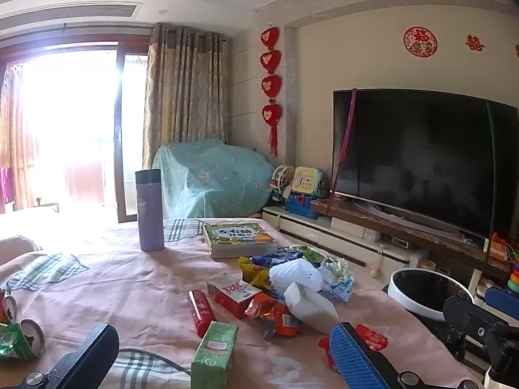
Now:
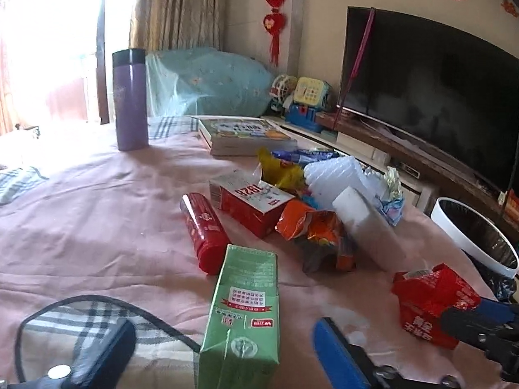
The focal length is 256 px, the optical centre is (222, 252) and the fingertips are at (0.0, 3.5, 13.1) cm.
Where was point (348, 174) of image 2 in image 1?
[296, 272]
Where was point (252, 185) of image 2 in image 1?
[234, 284]
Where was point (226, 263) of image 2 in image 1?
[209, 329]
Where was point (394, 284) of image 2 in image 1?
[320, 341]
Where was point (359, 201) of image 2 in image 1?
[297, 291]
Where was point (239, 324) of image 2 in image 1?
[210, 354]
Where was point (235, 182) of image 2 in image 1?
[224, 282]
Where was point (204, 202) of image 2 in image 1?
[202, 296]
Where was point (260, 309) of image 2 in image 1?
[222, 349]
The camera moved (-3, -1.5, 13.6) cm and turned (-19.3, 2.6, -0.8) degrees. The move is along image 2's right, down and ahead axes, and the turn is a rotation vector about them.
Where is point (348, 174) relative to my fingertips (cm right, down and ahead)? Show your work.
Match in image 1: (296, 272)
Lens distortion: too large to triangulate
Depth ≈ 22.0 cm
Right of the camera ≈ 12.3 cm
Down from the camera ≈ -7.6 cm
From the fingertips = (right, down, depth) - fingertips = (12.3, -7.6, 22.0) - (0.0, 3.5, 13.1) = (12.3, -11.1, 8.9) cm
Between the fingers? no
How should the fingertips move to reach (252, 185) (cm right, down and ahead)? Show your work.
Match in image 1: (234, 284)
Lens distortion: small
With the camera's turn undone = (234, 284) rotated by (19.3, -2.6, 0.8) degrees = (223, 197)
Parallax in x = 223 - 252 = -29 px
Pixels from centre = 223 - 222 = 1 px
Depth = (focal length * move right - pixels from centre * move ahead) / parallax = (256 * (-3) - 1 * 13.6) / (-29) = (-768 - 13.6) / (-29) = -781.6 / (-29) = 27.0 cm
Right of the camera = (x - centre x) * depth / focal length = (252 - 222) * 27.0 / 256 = 3.2 cm
Down from the camera = (y - centre y) * depth / focal length = (185 - 252) * 27.0 / 256 = -7.1 cm
From the fingertips = (right, down, depth) - fingertips = (3.2, -7.1, 27.0) - (0.0, 3.5, 13.1) = (3.2, -10.6, 13.9) cm
Between the fingers? no
